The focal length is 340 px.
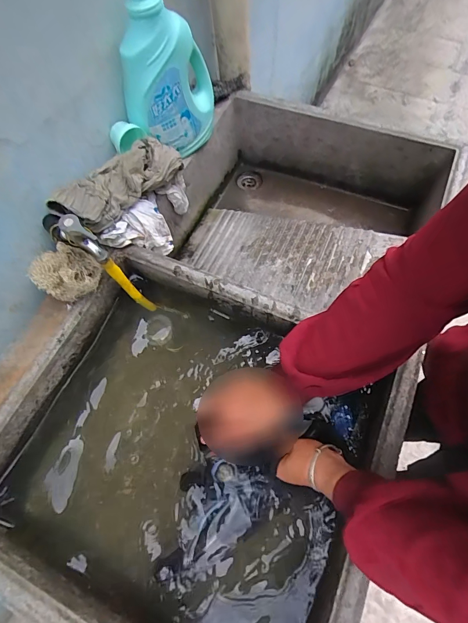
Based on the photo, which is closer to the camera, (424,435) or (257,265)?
(257,265)

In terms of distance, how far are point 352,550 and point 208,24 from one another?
927 millimetres

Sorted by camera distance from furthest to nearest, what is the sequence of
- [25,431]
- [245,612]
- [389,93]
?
[389,93] > [25,431] > [245,612]

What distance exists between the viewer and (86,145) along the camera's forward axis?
22.80 inches

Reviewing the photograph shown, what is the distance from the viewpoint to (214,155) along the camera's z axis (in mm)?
779

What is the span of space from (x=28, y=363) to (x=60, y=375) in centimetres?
5.1

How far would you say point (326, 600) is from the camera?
0.403m

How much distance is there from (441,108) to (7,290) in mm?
2136

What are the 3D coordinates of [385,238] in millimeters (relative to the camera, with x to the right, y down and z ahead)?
(293, -141, 660)

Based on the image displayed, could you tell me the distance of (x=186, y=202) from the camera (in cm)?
71.6

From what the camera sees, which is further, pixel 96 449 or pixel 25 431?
pixel 96 449

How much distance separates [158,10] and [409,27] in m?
2.260

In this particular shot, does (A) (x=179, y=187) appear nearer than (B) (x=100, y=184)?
No

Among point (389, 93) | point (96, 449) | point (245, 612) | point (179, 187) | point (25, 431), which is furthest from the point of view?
point (389, 93)

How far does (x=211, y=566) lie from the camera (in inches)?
18.26

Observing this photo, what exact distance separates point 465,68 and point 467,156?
1.848m

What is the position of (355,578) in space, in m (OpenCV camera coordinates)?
(0.140, 0.308, 0.392)

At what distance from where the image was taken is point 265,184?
2.853ft

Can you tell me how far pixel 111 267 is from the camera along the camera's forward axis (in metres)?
0.563

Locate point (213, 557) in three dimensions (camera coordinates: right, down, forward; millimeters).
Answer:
(-28, 340, 469)

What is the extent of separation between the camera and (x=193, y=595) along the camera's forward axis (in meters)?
0.450

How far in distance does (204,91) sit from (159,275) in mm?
373

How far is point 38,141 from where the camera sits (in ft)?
1.640
